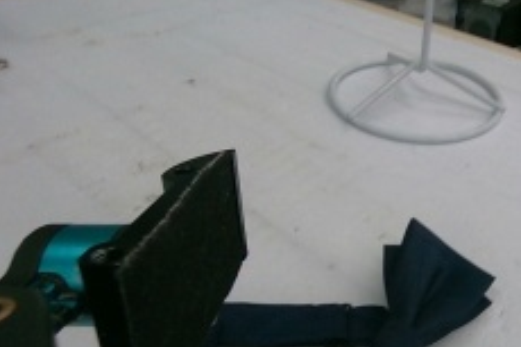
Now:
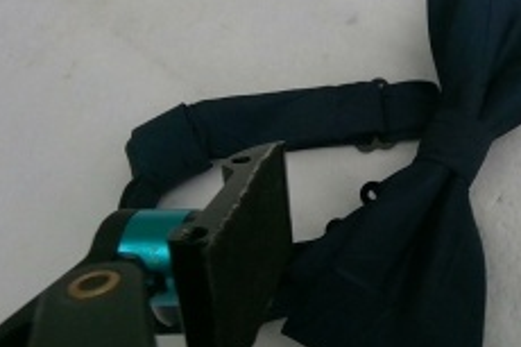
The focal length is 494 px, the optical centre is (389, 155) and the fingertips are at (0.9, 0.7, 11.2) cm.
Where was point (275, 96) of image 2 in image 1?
[268, 306]
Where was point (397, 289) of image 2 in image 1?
out of view
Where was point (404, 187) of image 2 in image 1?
out of view
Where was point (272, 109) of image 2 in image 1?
[268, 315]
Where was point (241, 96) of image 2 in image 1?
[244, 303]
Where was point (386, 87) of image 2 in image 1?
[350, 309]
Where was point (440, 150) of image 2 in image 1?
[384, 344]
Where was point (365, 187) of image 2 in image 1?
out of view
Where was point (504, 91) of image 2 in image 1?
[431, 313]
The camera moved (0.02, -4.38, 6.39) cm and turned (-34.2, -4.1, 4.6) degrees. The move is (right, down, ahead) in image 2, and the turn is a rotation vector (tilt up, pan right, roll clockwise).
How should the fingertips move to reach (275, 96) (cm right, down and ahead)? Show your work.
Match in image 1: (268, 306)
Lens distortion: small
Without the rotation = (268, 306) rotated by (34.2, 4.1, -4.6) degrees = (306, 10)
Parallax in y = 10 − 96 = -86 px
Pixels from centre = 10 − 155 = -145 px
Depth = (focal length × move down − pixels from centre × move ahead) ÷ parallax = (494 × (-4.38) − (-145) × 6.39) ÷ (-86) = (-2163.72 − (-926.55)) ÷ (-86) = -1237.17 ÷ (-86) = 14.4 cm
Right of the camera = (x − centre x) × depth ÷ focal length = (275 − 389) × 14.4 ÷ 494 = -3.3 cm
Down from the camera = (y − centre y) × depth ÷ focal length = (96 − 155) × 14.4 ÷ 494 = -1.7 cm
Offset = (right, down, depth) − fingertips = (-3.3, -1.7, 14.4) − (0.9, 0.7, 11.2) = (-4.2, -2.4, 3.2) cm
Would the fingertips close on that exact spot? no
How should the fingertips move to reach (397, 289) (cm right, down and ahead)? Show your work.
Match in image 1: out of view, so can't triangulate
Estimated depth ≈ 11.8 cm
Right of the camera = (x − centre x) × depth ÷ focal length = (397 − 389) × 11.8 ÷ 494 = 0.2 cm
Down from the camera = (y − centre y) × depth ÷ focal length = (289 − 155) × 11.8 ÷ 494 = 3.2 cm
Offset = (right, down, depth) − fingertips = (0.2, 3.2, 11.8) − (0.9, 0.7, 11.2) = (-0.7, 2.5, 0.6) cm
Would the fingertips close on that exact spot? no
